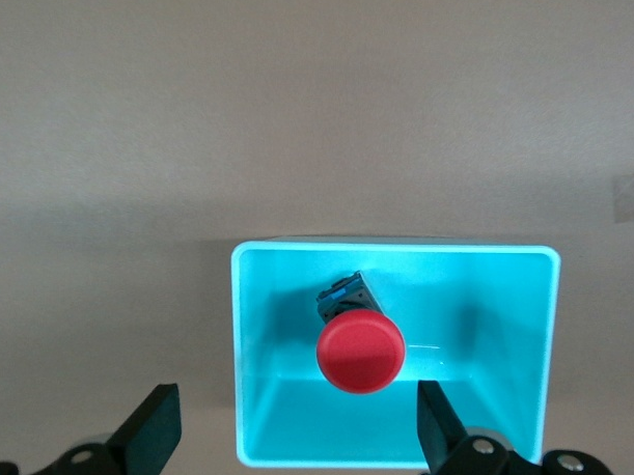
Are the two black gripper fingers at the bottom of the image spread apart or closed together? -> Spread apart
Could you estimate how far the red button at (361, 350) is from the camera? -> 16.9 centimetres.
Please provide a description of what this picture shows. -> A red, round-topped push button with a dark base lies inside a bright cyan rectangular bin on a plain greyish-brown surface, with two black gripper fingers visible at the bottom edge.
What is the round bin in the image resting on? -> The bin is rectangular, not round; it rests on a plain greyish-brown surface.
